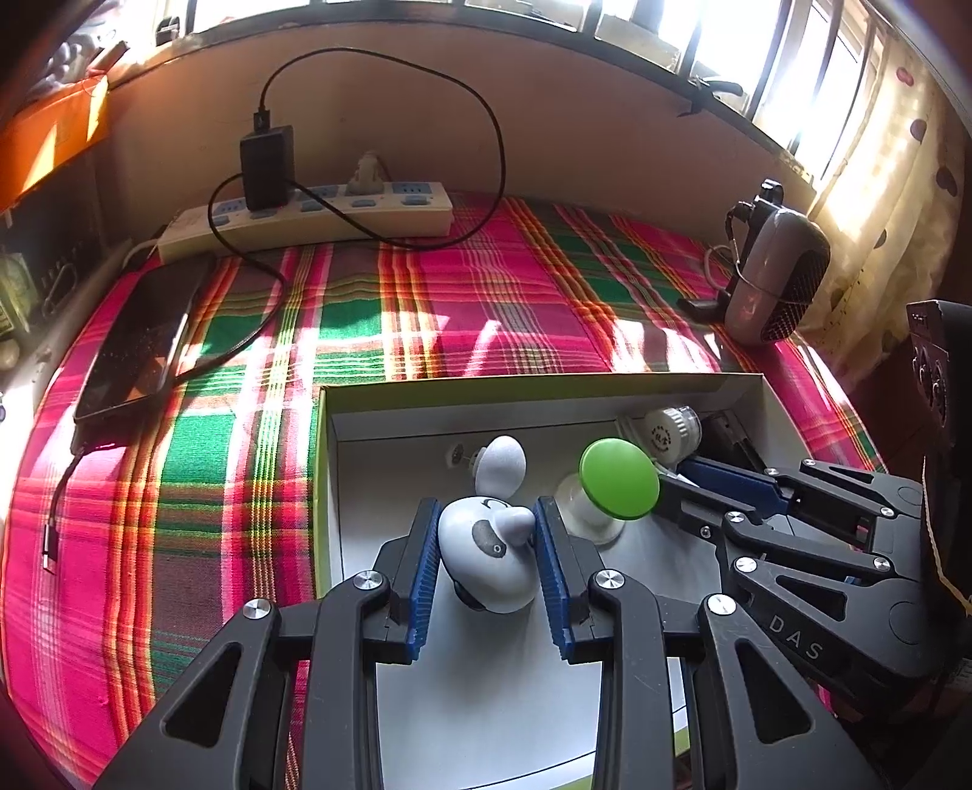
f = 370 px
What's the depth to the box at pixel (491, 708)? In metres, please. Around 0.097 m.
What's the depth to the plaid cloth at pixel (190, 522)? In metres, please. Around 0.113 m.
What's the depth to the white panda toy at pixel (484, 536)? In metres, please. Around 0.105 m.
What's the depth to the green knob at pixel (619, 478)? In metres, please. Around 0.127 m.
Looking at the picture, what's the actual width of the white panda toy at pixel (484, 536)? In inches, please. Approximately 1.1 in.
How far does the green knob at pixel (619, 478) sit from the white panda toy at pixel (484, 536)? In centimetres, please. Straight line: 5.4 cm.
